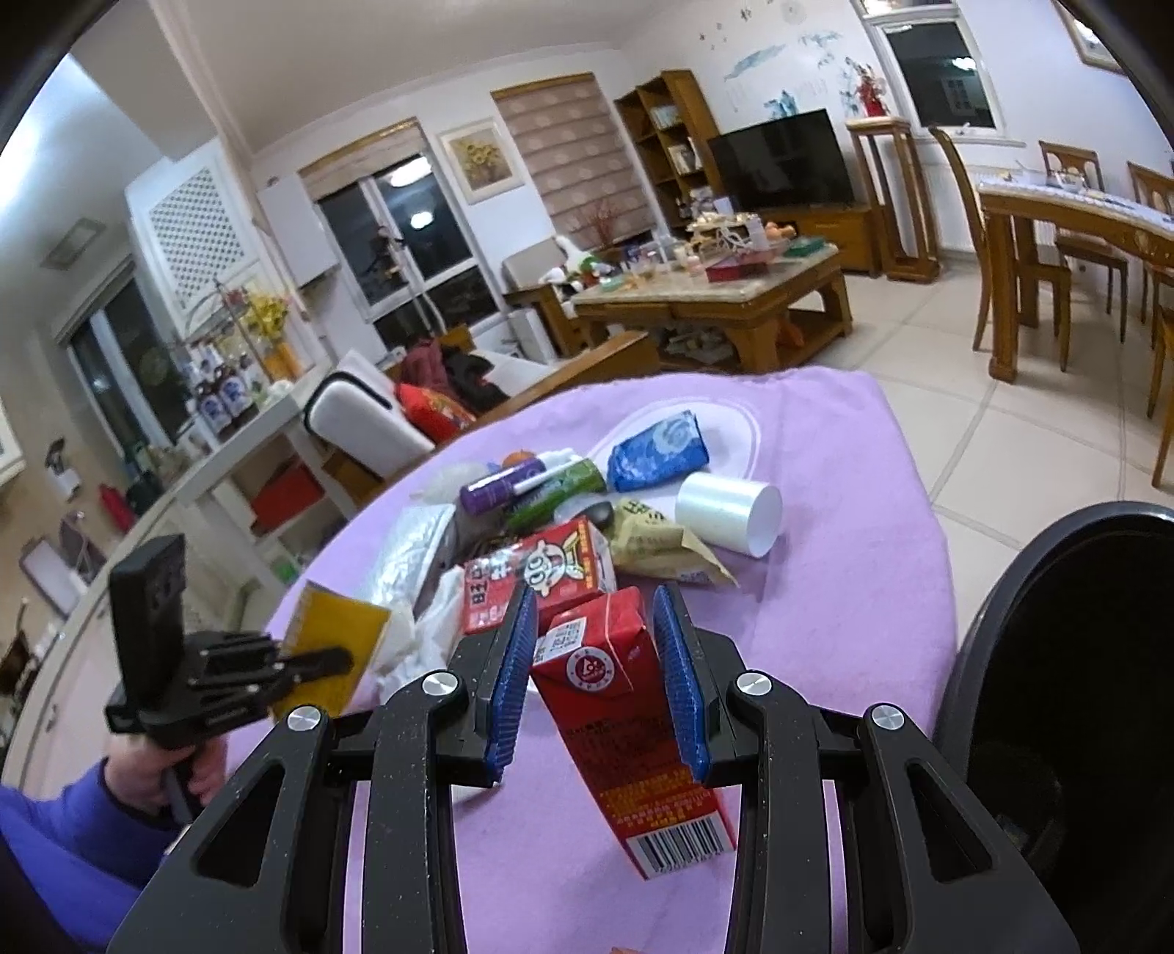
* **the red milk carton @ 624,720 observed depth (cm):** 10.2
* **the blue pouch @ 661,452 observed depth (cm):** 36.0
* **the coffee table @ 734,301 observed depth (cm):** 154.5
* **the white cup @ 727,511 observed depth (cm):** 25.7
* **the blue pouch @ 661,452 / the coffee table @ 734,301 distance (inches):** 56.9
